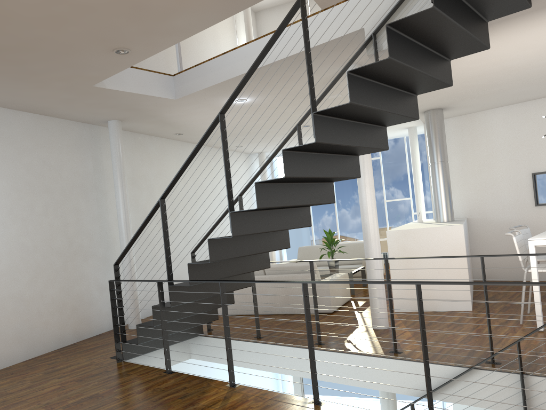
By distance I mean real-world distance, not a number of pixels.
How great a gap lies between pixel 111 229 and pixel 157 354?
5.78 feet

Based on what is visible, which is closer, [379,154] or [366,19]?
[366,19]

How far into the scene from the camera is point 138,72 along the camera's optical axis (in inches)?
178

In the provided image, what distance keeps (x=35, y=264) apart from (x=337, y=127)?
3.42 metres

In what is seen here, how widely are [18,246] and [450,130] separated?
537 cm

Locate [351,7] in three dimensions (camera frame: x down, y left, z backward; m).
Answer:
(-1.55, -0.58, -3.50)

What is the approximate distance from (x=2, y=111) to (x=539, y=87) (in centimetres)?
547

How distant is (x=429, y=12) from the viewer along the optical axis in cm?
226

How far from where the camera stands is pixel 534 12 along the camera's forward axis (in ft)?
9.63

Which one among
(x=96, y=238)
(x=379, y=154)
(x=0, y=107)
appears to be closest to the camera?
(x=0, y=107)

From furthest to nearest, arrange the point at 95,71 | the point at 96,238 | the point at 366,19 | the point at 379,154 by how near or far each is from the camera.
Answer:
the point at 379,154 → the point at 96,238 → the point at 95,71 → the point at 366,19

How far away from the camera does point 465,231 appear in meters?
5.12

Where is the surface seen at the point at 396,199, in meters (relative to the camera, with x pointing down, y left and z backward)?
(-0.35, -2.40, -9.19)

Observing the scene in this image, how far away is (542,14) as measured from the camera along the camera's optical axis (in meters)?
2.99

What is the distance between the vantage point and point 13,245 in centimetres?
446

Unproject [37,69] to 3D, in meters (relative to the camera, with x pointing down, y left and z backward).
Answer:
(-1.13, 1.79, -3.59)

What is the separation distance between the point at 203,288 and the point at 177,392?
0.93 meters

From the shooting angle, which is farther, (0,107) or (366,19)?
(0,107)

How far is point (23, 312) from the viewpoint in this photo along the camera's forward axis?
448cm

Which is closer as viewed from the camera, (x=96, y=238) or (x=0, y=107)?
(x=0, y=107)

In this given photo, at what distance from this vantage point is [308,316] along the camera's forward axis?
2.74 meters

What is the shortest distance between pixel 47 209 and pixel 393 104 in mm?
3664

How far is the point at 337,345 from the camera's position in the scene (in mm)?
3900
